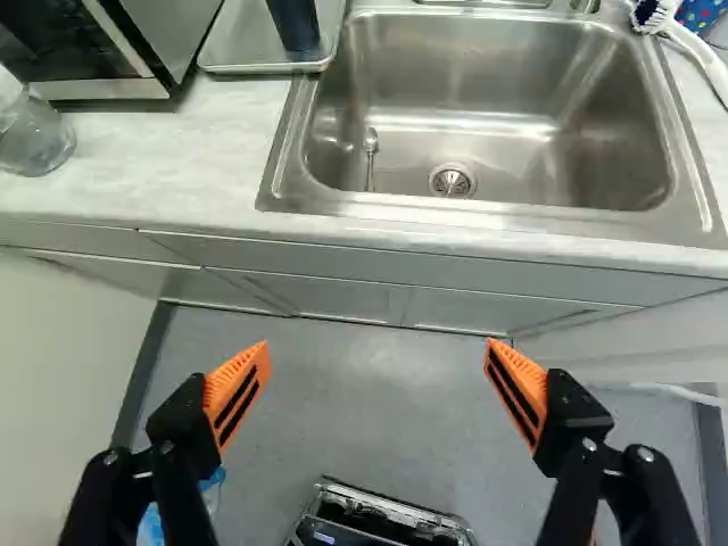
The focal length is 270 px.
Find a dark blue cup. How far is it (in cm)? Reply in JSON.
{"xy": [297, 25], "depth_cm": 44.2}
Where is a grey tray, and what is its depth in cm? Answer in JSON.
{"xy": [240, 42], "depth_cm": 48.4}
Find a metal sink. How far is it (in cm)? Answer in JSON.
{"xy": [570, 125], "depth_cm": 62.1}
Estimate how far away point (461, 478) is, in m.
1.02
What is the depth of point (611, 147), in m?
0.50
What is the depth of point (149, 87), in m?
0.40
